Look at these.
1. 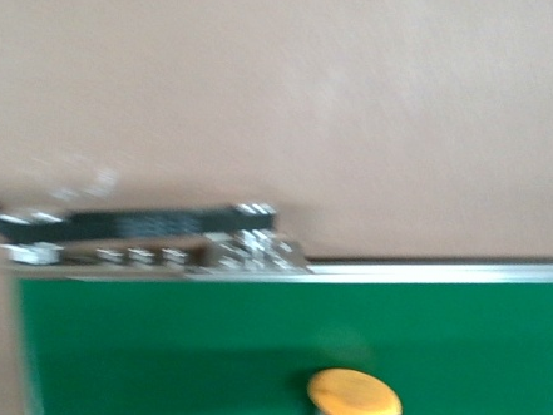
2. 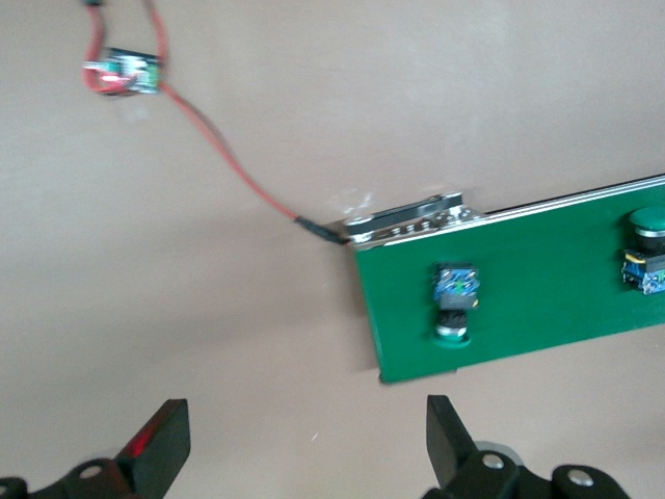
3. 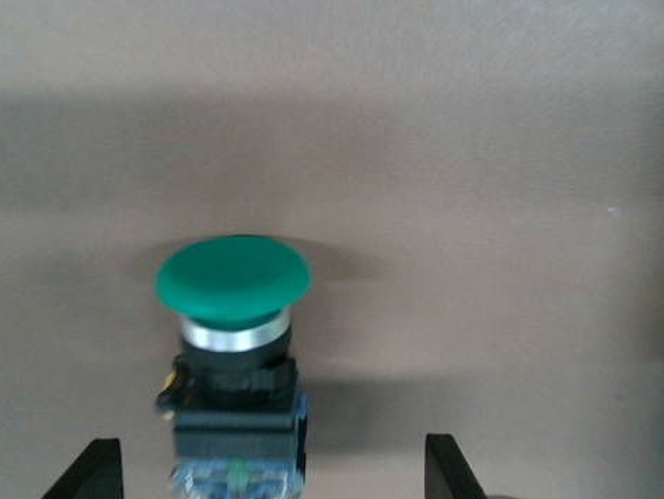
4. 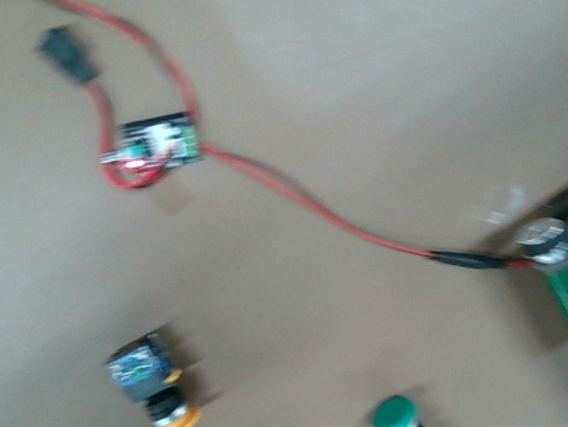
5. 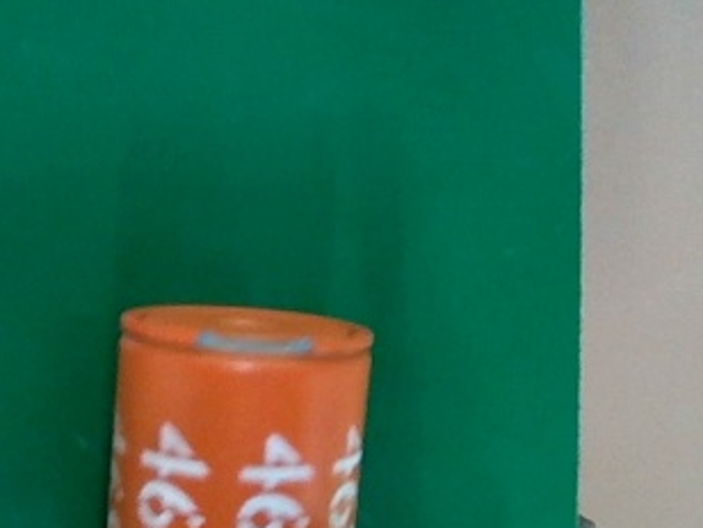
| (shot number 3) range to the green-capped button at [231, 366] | 0.135 m. |
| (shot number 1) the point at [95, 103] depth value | 0.262 m. |
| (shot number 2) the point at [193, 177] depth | 0.425 m. |
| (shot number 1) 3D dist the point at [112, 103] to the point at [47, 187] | 0.059 m. |
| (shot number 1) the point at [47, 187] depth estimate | 0.267 m. |
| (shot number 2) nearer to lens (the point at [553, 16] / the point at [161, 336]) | The point at [553, 16]. |
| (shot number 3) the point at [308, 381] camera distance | 0.171 m. |
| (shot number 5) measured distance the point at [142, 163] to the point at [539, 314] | 0.095 m. |
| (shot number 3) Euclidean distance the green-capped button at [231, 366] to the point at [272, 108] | 0.066 m. |
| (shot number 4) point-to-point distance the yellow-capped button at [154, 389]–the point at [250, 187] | 0.168 m. |
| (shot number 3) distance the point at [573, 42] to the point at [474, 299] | 0.073 m. |
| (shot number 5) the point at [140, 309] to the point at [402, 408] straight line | 0.062 m. |
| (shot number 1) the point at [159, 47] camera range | 0.260 m. |
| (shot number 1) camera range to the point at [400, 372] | 0.224 m. |
